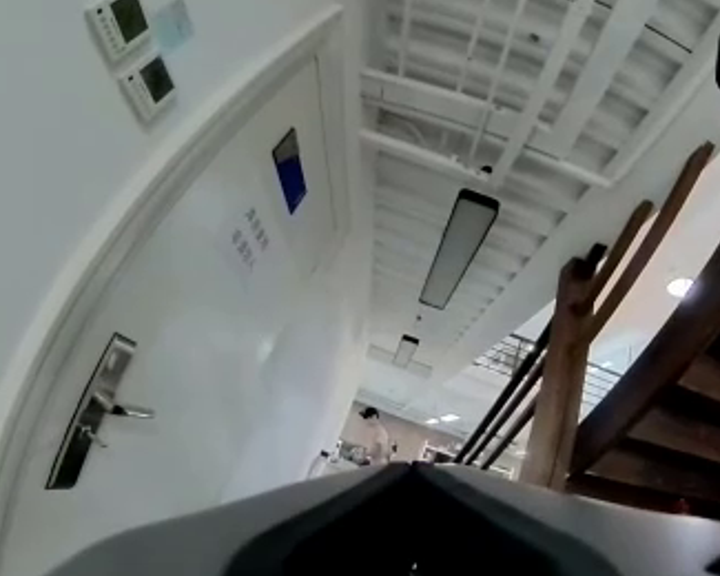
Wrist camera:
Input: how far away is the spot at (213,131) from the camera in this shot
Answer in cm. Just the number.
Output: 61.5
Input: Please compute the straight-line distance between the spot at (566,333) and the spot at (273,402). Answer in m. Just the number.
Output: 1.462
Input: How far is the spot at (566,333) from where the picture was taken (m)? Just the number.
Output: 1.366
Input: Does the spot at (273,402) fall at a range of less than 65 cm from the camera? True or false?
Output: false
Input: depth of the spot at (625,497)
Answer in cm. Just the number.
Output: 112.6
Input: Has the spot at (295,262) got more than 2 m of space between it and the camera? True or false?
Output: false
